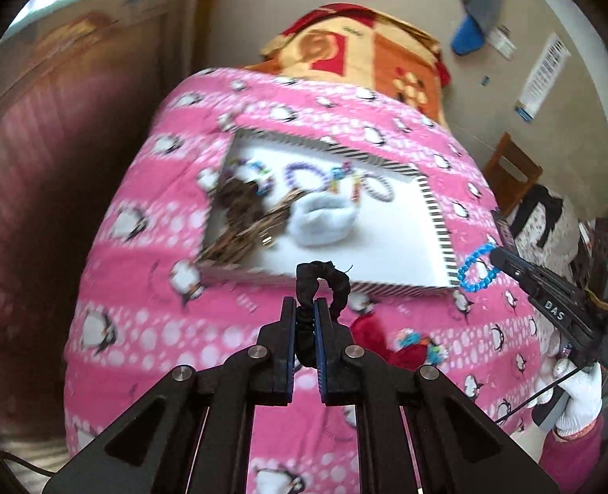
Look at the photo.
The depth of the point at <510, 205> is 38.8 inches.
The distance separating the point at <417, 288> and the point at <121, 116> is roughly 25.1 inches.
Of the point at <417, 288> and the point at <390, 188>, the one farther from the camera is the point at <390, 188>.
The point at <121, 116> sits 14.3 inches from the camera.
